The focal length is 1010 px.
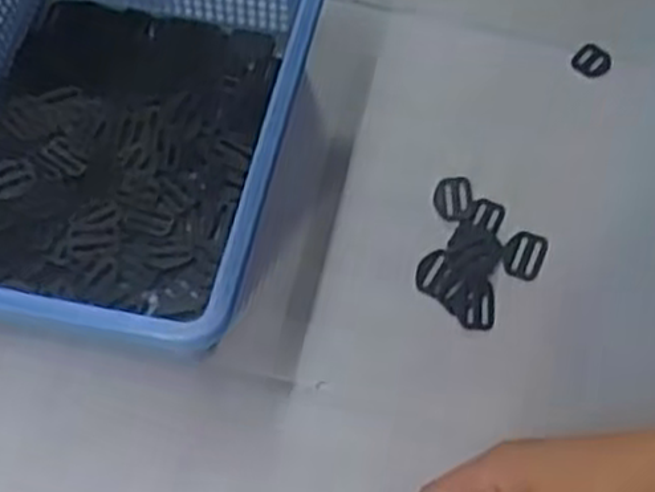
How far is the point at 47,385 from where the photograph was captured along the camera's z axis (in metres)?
0.590

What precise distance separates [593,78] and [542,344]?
20.0 centimetres

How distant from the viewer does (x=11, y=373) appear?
595 millimetres

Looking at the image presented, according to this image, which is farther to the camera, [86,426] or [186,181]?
[186,181]

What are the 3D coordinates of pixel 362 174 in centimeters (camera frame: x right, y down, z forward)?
(2.2, -4.5, 63.5)

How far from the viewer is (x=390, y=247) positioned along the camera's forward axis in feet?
2.048

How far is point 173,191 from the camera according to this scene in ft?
2.109

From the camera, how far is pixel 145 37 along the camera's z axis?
2.346 ft

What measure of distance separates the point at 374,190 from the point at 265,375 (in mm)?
137

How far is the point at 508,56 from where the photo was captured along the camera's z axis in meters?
0.685

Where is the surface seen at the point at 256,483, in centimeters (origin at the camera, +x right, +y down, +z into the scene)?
(-4.0, 13.5, 56.6)

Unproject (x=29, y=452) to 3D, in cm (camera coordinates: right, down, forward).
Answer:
(-17.1, 11.9, 57.7)

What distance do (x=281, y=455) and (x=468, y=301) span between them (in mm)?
146

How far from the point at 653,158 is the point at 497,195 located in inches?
4.29

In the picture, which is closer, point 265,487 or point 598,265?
point 265,487

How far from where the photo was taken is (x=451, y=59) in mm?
680

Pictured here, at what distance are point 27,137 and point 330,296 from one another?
0.225 m

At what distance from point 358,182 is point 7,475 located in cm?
27.2

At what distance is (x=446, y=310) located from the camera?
1.999 ft

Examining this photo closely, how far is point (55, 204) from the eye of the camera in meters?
0.634
